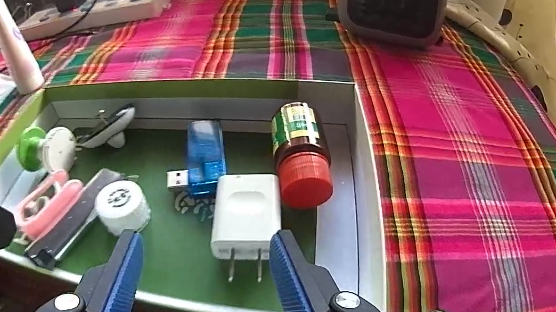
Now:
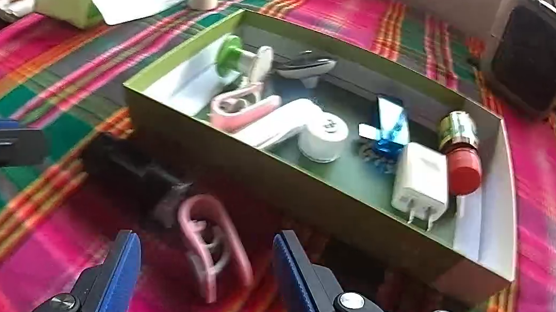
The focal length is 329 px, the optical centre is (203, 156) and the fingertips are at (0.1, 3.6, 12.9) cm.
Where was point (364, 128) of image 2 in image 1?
[172, 176]
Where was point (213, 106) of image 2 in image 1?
[18, 216]
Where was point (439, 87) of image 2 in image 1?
[262, 82]
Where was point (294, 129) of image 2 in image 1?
[94, 211]
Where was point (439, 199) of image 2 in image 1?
[264, 238]
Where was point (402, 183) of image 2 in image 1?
[214, 235]
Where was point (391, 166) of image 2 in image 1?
[213, 207]
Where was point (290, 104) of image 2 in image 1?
[91, 182]
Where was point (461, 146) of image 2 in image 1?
[293, 152]
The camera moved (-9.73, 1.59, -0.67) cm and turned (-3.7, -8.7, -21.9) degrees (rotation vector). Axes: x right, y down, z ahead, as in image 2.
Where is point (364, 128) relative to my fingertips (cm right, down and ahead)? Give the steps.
In image 1: (172, 176)
Lens distortion: too large to triangulate
Estimated depth ≈ 20.0 cm
Right of the camera ≈ 10.7 cm
Down from the camera ≈ -1.8 cm
From the fingertips = (right, down, depth) - fingertips = (10.7, -1.8, 20.0) - (0.1, 3.6, 12.9) = (10.6, -5.4, 7.1) cm
Would the fingertips close on that exact spot? no
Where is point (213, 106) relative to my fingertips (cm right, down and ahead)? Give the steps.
In image 1: (18, 216)
Lens distortion: too large to triangulate
Estimated depth ≈ 19.8 cm
Right of the camera = (x - centre x) · depth / focal length = (213 - 203) · 19.8 / 329 = 0.6 cm
Down from the camera = (y - centre y) · depth / focal length = (106 - 156) · 19.8 / 329 = -3.0 cm
From the fingertips = (right, down, depth) - fingertips = (0.6, -3.0, 19.8) - (0.1, 3.6, 12.9) = (0.5, -6.6, 6.9) cm
Would the fingertips close on that exact spot? no
